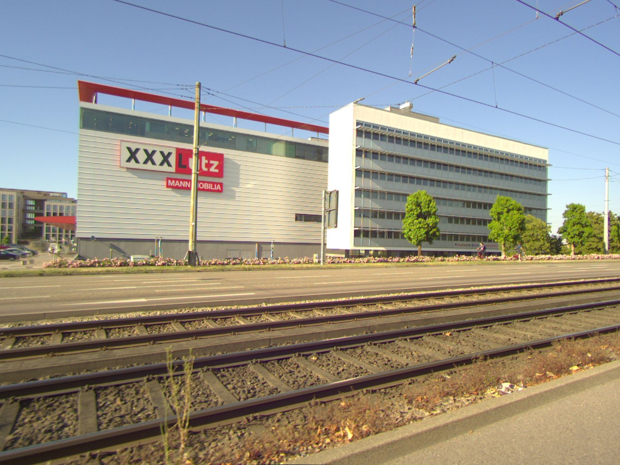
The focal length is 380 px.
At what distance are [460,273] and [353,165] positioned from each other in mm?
50281

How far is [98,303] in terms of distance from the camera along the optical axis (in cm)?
896

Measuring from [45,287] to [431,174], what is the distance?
2883 inches

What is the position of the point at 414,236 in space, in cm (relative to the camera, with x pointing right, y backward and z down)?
(1073, -3975, 42)

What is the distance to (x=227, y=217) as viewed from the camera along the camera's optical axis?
2879 inches

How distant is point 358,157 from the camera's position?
68076 mm

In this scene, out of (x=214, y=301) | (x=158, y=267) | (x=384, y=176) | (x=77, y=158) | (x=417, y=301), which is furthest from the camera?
(x=384, y=176)

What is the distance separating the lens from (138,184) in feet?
213

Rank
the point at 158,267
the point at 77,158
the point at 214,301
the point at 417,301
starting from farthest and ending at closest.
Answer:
the point at 77,158, the point at 158,267, the point at 417,301, the point at 214,301

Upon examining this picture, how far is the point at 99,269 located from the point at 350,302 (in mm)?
16167

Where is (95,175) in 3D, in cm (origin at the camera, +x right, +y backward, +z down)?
(-3546, -6168, -905)

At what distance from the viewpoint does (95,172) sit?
6165 cm

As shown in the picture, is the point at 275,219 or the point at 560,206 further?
the point at 275,219

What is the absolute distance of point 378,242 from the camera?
230 ft

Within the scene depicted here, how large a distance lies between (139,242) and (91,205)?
9468 mm

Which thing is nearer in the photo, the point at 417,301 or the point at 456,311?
the point at 456,311

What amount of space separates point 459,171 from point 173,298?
80547 millimetres

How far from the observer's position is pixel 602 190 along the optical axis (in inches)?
2073

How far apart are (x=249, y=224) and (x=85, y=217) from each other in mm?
28639

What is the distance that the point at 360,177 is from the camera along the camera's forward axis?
68278mm

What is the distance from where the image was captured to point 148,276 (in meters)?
16.2

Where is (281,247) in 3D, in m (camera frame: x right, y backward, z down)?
(-5.94, -79.13, 3.07)

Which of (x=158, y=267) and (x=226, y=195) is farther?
(x=226, y=195)
